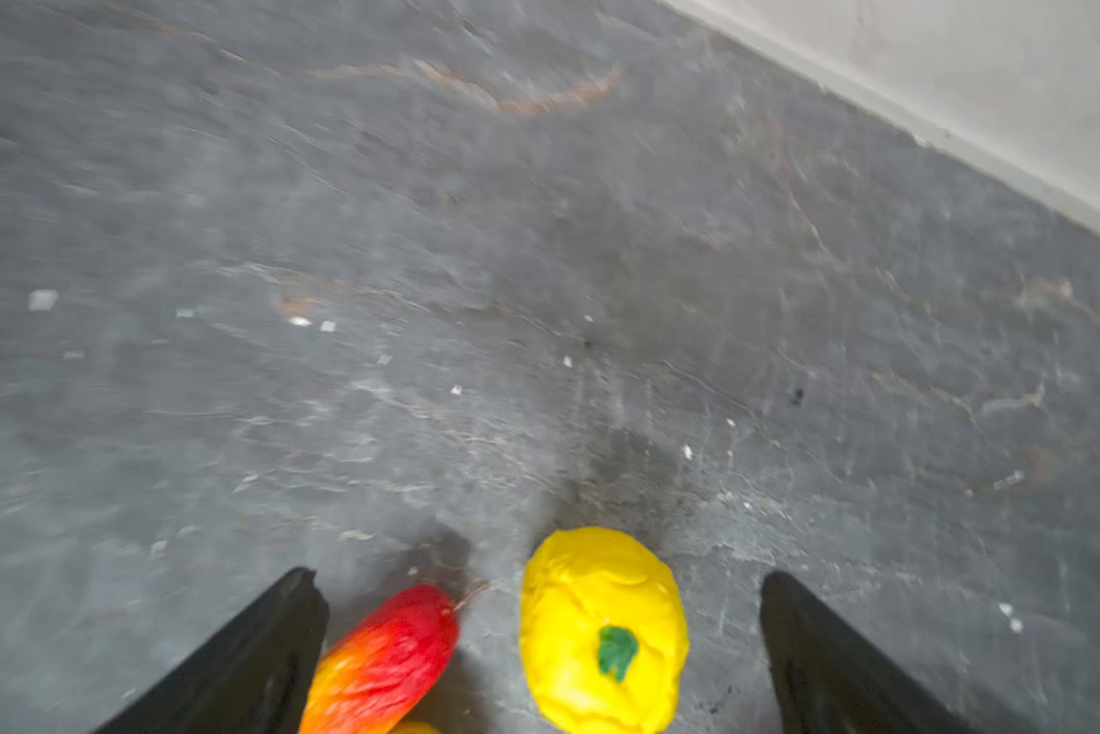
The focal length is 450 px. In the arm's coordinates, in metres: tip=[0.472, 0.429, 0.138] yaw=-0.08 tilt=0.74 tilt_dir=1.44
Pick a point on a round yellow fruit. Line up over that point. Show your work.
Round yellow fruit: pixel (602, 616)
Going straight down, the gripper lands at: (534, 517)
Offset right in the picture ≈ 0.022 m
Offset up in the picture ≈ -0.025 m
Picture right, in the arm's axes = (cos(yaw), sin(yaw)) = (cos(-0.08), sin(-0.08)) = (0.997, -0.080)
Picture up, in the arm's axes = (-sin(yaw), cos(yaw)) = (0.080, 0.997)
Move = offset right * picture right + offset up * picture up = 0.022 * (0.997, -0.080) + (-0.025) * (0.080, 0.997) = (0.020, -0.027) m
Goal = tip + move = (0.472, 0.429) + (0.020, -0.027) = (0.492, 0.402) m
Distance to move = sqrt(0.020^2 + (-0.027)^2) = 0.034 m
Lined up to begin with (within 0.02 m)? 0.034 >= 0.02, so no
